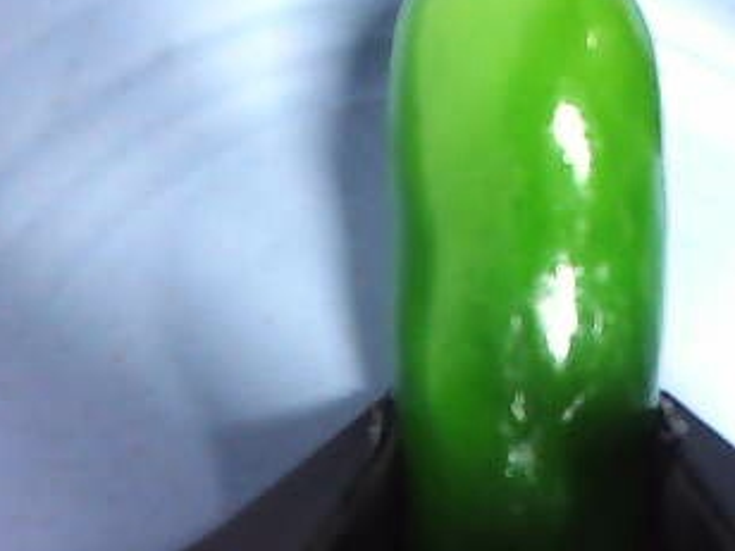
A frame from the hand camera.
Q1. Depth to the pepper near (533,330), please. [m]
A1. The pepper near (533,330) sits about 0.11 m away.

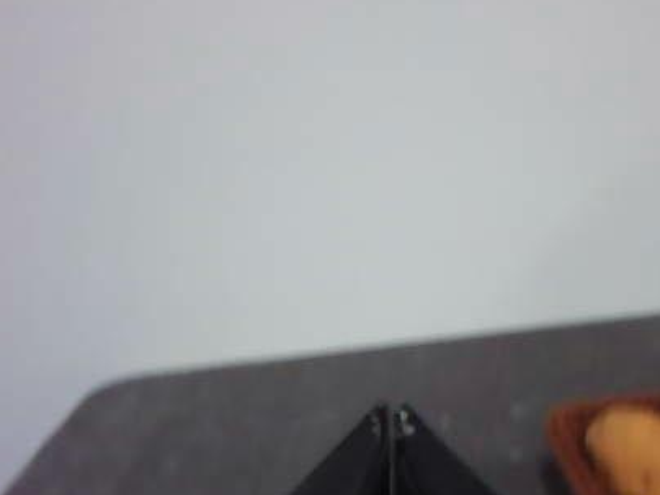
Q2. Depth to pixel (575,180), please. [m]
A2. Pixel (575,180) sits about 0.77 m away.

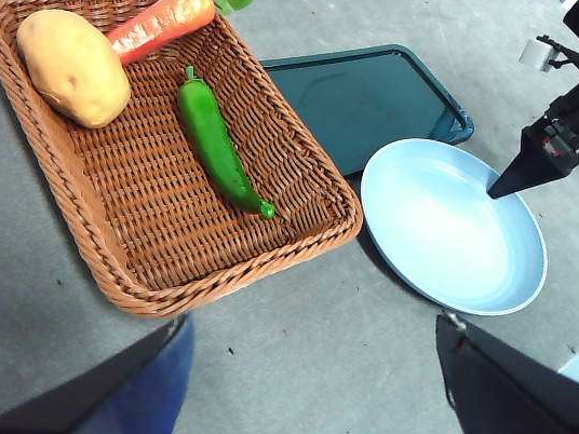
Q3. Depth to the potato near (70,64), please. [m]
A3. The potato near (70,64) sits about 0.36 m away.

